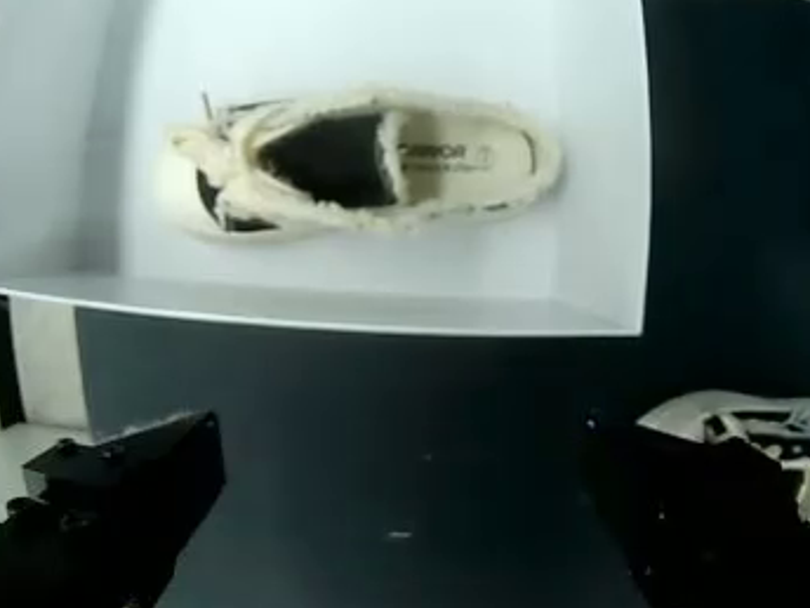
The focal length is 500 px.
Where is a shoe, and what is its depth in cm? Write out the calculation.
Position in the image: (387, 163)
Endpoints: (356, 90), (360, 229)
Apparent size = √((360 − 356)² + (229 − 90)²) = 139 px
Real size ≈ 7.4 cm
Depth = focal length × real size / apparent size = 500 × 7.4 / 139 = 26.6 cm
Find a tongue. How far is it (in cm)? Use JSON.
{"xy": [340, 163], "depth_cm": 28.0}
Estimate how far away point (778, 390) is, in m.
0.349
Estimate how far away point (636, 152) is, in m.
0.212
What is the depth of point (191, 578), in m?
0.347
